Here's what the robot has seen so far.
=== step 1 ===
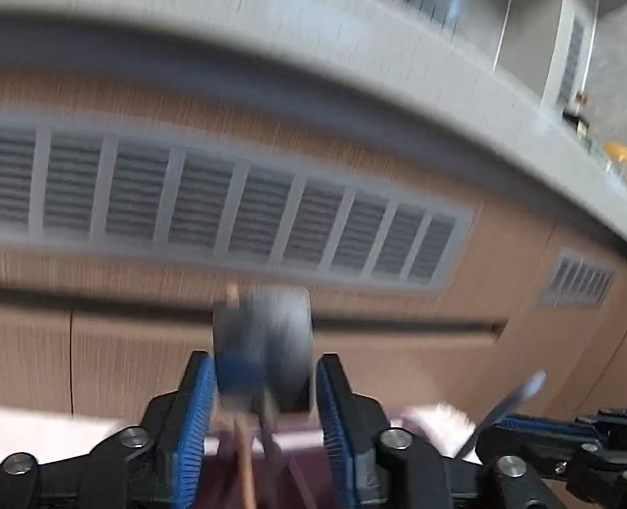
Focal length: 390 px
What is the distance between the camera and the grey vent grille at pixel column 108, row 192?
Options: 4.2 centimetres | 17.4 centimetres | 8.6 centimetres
17.4 centimetres
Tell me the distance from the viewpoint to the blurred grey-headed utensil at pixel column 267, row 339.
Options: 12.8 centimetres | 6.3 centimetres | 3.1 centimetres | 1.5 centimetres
12.8 centimetres
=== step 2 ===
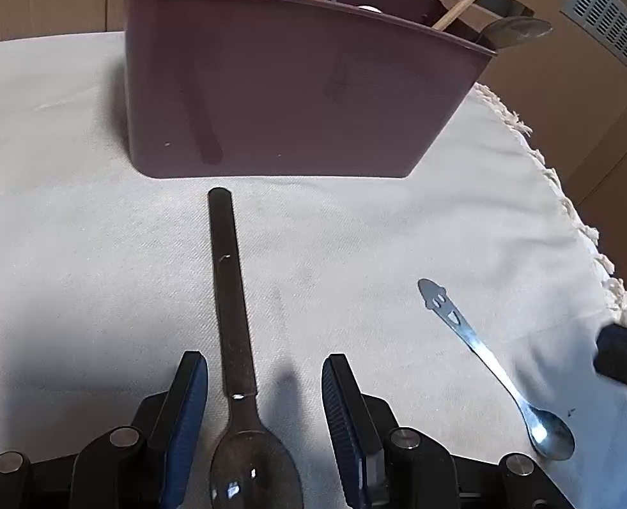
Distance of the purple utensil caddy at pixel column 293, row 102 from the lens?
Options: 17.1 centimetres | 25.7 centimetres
17.1 centimetres
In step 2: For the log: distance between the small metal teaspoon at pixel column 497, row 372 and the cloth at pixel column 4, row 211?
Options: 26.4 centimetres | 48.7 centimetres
26.4 centimetres
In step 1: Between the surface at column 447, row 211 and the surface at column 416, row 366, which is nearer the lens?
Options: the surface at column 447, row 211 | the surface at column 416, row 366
the surface at column 447, row 211
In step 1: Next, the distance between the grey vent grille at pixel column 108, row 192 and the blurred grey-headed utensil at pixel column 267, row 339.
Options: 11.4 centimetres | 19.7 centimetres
11.4 centimetres
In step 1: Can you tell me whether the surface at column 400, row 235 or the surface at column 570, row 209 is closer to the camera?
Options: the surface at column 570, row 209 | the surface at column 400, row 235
the surface at column 400, row 235
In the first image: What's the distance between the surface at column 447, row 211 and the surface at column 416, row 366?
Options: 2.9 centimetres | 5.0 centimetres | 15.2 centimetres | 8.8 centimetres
15.2 centimetres
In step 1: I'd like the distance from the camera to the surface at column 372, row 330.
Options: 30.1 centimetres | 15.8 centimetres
30.1 centimetres
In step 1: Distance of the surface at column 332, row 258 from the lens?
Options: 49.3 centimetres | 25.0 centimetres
25.0 centimetres
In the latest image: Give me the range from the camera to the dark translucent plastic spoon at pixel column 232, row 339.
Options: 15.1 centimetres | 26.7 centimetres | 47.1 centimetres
15.1 centimetres
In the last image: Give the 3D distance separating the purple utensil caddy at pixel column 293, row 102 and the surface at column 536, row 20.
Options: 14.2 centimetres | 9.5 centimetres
14.2 centimetres
